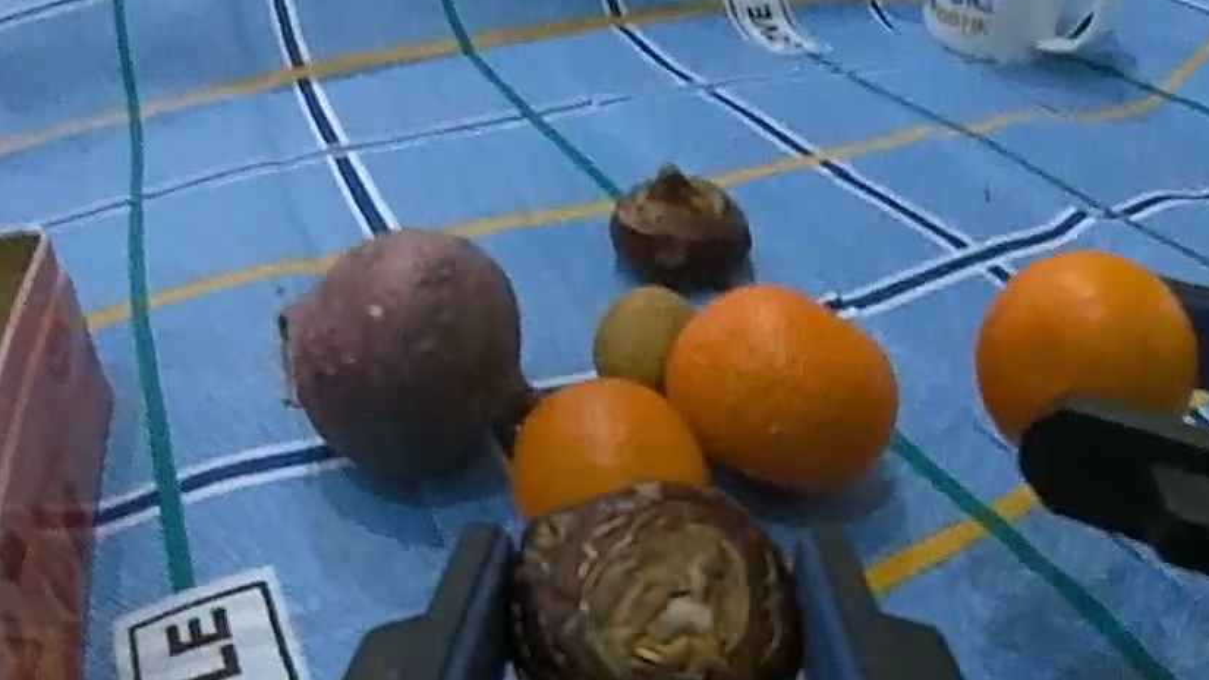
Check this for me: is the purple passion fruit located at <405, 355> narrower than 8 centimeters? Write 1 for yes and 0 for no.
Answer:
1
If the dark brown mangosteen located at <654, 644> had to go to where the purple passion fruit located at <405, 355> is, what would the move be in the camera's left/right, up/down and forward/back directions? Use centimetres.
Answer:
left 4.6; up 3.1; forward 6.3
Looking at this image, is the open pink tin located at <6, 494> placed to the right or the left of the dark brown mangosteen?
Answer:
left
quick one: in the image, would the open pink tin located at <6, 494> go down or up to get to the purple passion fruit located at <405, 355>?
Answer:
up
